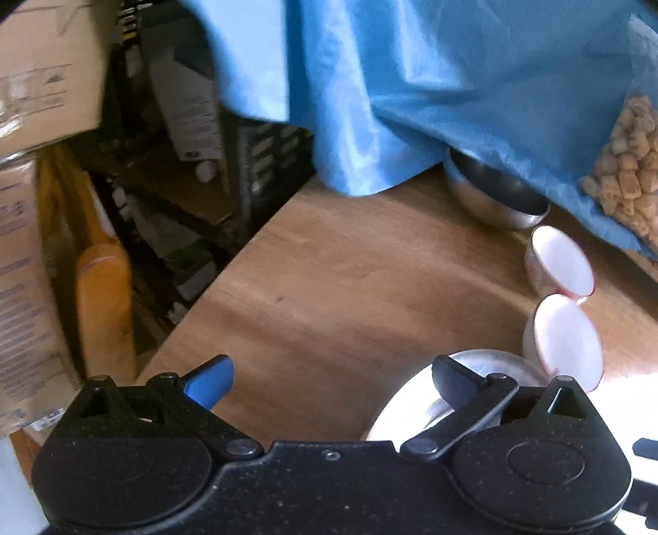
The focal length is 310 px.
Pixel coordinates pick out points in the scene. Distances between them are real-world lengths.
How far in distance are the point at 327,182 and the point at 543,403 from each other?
0.218 m

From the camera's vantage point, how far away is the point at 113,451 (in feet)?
0.153

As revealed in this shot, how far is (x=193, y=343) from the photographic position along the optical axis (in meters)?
0.182

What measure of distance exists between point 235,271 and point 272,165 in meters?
0.123

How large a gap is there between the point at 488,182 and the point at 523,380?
0.714 feet

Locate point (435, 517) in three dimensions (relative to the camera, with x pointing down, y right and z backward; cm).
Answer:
(3.9, 1.7, -3.9)

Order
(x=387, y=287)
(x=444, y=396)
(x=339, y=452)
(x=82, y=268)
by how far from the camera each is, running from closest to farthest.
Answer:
1. (x=339, y=452)
2. (x=444, y=396)
3. (x=82, y=268)
4. (x=387, y=287)

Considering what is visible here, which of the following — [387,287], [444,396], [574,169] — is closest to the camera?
[444,396]

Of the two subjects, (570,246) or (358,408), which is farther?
(570,246)

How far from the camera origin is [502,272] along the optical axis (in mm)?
255

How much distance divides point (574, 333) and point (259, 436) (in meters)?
0.247

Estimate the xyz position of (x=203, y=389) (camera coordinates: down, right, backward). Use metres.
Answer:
(0.040, -0.049, -0.105)

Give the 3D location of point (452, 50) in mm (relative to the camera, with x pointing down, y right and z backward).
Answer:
(-226, 116, -221)

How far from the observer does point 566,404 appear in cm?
7.5

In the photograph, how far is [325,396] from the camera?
0.175 meters

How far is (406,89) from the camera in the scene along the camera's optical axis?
0.252 m

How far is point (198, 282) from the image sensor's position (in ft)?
2.081

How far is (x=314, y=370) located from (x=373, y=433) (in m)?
0.060

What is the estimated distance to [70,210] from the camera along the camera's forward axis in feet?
0.813

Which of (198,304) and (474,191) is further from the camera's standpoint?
(474,191)

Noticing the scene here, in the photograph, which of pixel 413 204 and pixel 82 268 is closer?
pixel 82 268

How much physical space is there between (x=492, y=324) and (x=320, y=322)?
13.5cm

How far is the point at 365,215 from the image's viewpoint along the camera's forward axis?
0.272 m
